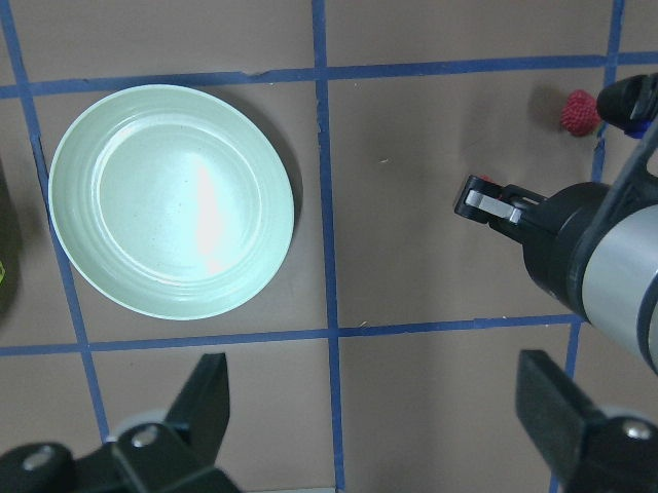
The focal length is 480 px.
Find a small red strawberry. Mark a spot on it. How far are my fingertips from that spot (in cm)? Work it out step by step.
Where the fingertips would meet: pixel (371, 361), depth ≈ 15.9 cm
Small red strawberry: pixel (579, 117), depth ≈ 38.4 cm
Forward = object depth - fingertip depth = 38.4 - 15.9 = 22.5 cm
Right of the fingertips ≈ 18.2 cm
Down from the fingertips ≈ -14.1 cm
Total distance = √(forward² + right² + down²) = √(22.5² + 18.2² + (-14.1)²) = 32.2 cm
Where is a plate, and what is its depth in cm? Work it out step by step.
Pixel: (170, 195)
Opposite edges: (81, 114), (259, 291)
Span in pixels = √((259 - 81)² + (291 - 114)²) = 251 px
Real span ≈ 19.8 cm
Distance = focal length × real span / span in pixels = 480 × 19.8 / 251 = 37.9 cm
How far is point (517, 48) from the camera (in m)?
0.391
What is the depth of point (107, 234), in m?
0.417
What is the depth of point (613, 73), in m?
0.400
